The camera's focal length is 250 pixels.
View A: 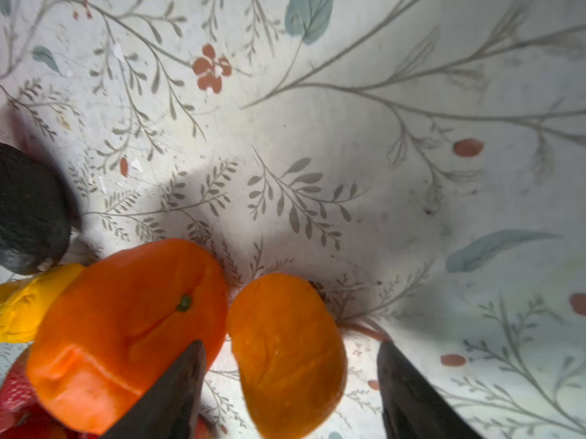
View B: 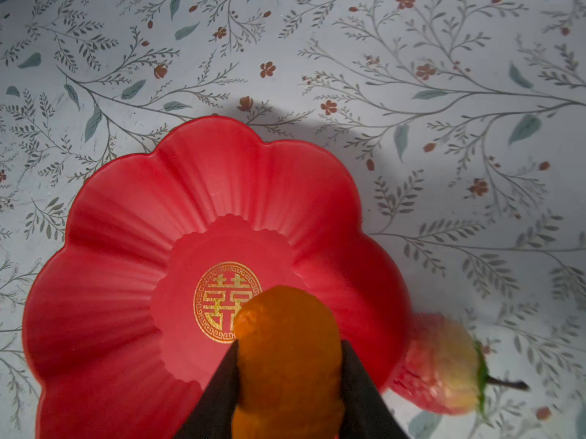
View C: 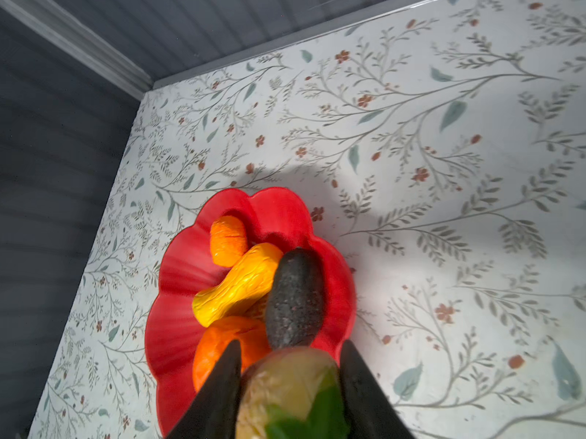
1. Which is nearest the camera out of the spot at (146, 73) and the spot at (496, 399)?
spot at (496, 399)
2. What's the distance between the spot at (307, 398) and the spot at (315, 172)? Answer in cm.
24.1
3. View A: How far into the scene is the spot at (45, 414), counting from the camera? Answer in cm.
14.0
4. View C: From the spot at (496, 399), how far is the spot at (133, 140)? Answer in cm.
67.5
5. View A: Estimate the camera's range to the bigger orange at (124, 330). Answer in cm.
8.7
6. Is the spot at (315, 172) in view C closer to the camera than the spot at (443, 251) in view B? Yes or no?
no
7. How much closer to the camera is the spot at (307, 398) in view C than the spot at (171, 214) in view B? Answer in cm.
14.0
